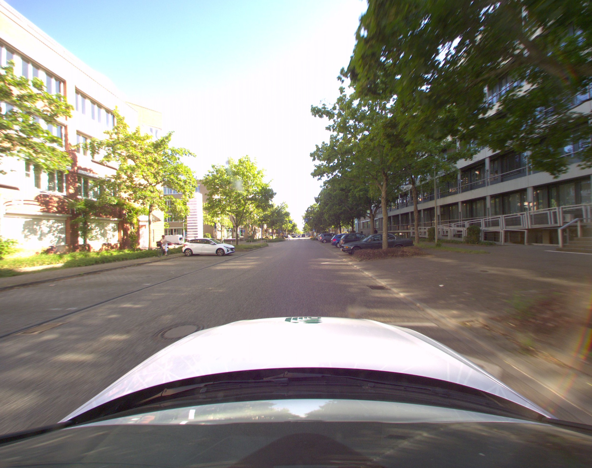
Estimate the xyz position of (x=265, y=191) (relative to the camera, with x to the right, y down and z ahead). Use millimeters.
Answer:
(-3696, -4269, 23476)

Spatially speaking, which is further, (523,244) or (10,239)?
(523,244)

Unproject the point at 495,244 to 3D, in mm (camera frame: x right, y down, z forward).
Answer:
(13304, 817, 15053)

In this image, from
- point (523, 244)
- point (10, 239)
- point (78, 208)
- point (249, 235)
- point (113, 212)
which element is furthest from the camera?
point (249, 235)

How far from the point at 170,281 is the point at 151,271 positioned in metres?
3.28

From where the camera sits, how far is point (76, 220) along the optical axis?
16.5 meters

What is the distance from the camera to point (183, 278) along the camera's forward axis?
862cm

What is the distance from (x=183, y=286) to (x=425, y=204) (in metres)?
32.9

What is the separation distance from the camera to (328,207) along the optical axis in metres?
29.1

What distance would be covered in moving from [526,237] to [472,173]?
38.7ft

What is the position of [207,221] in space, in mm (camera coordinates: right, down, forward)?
(-17829, -2229, 42823)

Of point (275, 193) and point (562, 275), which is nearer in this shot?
point (562, 275)

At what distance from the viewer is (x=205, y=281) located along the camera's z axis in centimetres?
767

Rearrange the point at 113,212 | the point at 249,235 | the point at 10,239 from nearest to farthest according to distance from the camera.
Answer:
the point at 10,239 < the point at 113,212 < the point at 249,235

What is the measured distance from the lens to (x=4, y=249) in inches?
481

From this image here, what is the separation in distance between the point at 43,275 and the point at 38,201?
30.5ft

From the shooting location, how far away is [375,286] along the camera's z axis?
661 cm

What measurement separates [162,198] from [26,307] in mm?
13923

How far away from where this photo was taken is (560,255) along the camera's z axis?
9368 millimetres

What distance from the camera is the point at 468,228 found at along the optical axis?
1705 centimetres

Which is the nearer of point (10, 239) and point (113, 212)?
point (10, 239)

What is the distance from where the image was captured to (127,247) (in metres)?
22.1

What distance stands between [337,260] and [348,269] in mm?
3275
